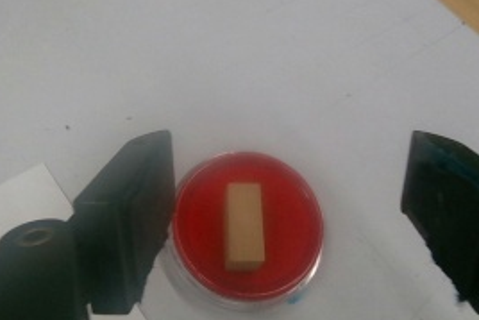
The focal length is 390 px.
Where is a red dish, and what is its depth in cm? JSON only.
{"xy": [292, 213], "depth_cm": 19.9}
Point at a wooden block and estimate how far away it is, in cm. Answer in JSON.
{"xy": [243, 220], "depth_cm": 16.7}
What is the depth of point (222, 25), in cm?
27.4
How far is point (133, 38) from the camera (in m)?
0.25
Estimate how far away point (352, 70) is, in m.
0.28
